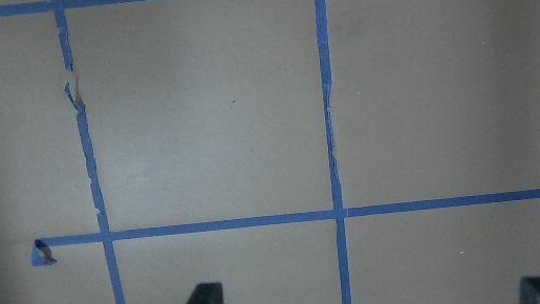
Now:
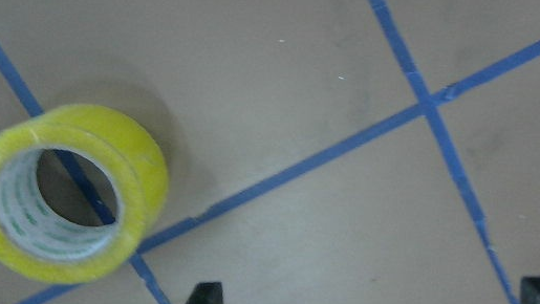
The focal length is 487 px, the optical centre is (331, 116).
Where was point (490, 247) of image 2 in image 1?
[328, 109]
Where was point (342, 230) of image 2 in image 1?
[224, 50]
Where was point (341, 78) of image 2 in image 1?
out of view
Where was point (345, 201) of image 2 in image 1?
[234, 28]
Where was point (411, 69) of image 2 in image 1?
out of view
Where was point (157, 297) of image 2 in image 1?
[65, 49]
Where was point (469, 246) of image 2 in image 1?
[313, 101]
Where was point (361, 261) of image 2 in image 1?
[229, 81]
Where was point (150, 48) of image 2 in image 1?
out of view
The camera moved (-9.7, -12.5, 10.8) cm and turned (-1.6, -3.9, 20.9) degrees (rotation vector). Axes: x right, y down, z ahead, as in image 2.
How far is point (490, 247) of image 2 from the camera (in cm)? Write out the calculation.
In image 1: (328, 109)
Lens distortion: small
Corrected for the turn = (328, 109) rotated by (1.6, 3.9, -20.9) degrees = (356, 91)
Disparity in y = 91 - 247 = -156 px
Pixels from centre = 91 - 116 = -25 px
Depth = (focal length * move down - pixels from centre * move ahead) / disparity = (487 * (-12.5) - (-25) * 10.8) / (-156) = (-6087.5 - (-270)) / (-156) = -5817.5 / (-156) = 37.3 cm
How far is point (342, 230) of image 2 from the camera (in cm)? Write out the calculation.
In image 1: (224, 50)
Lens distortion: small
Corrected for the turn = (224, 50) rotated by (1.6, 3.9, -20.9) degrees = (239, 74)
Disparity in y = 74 - 230 = -156 px
Pixels from centre = 74 - 116 = -42 px
Depth = (focal length * move down - pixels from centre * move ahead) / disparity = (487 * (-12.5) - (-42) * 10.8) / (-156) = (-6087.5 - (-453.6)) / (-156) = -5633.9 / (-156) = 36.1 cm
